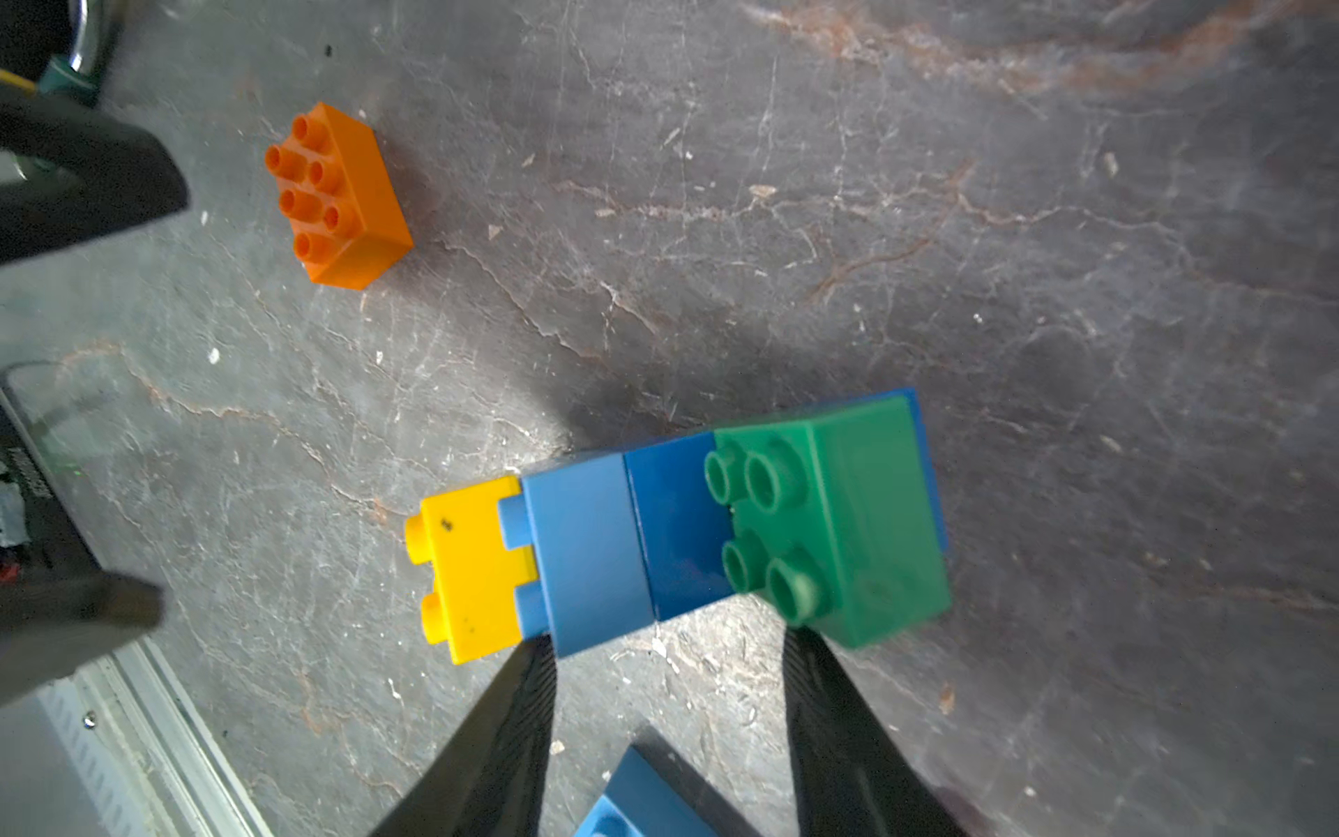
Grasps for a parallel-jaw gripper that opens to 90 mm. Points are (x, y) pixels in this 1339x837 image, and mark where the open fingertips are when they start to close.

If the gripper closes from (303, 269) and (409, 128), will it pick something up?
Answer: Yes

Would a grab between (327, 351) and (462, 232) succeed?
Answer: No

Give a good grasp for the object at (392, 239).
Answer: [[295, 268], [418, 133]]

